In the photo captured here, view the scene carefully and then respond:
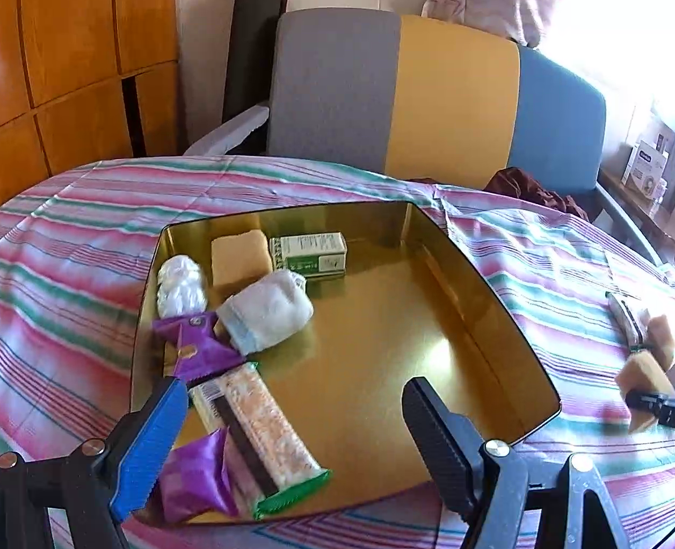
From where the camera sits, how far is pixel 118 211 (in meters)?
0.411

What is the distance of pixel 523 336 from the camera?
22.4 centimetres

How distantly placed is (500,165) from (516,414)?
88.9 centimetres

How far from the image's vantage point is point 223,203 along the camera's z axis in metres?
0.436

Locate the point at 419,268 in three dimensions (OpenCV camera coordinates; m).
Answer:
(0.091, -0.007, 0.360)

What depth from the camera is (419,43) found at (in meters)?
0.785

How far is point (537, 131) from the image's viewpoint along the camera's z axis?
0.826 metres

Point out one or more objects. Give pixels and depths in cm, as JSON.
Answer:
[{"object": "snack bar", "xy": [260, 435], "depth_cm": 18.6}, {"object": "green carton", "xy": [310, 252], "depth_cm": 31.1}, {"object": "sponge", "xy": [239, 258], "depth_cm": 29.4}, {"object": "white cloth roll", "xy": [266, 311], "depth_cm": 24.4}, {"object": "gold-lined box", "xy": [479, 290], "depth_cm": 27.7}]

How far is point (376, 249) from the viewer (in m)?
0.379

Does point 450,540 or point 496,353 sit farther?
point 496,353

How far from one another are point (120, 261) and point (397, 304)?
315mm

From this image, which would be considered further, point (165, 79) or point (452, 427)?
point (165, 79)

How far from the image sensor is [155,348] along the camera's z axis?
22.2 centimetres

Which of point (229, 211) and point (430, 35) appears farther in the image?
point (430, 35)

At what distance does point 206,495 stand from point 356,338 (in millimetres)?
179

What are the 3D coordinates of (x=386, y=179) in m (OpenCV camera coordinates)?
(0.081, -0.151, 0.512)

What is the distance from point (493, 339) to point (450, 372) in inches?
1.84

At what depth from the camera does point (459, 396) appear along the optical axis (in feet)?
0.805
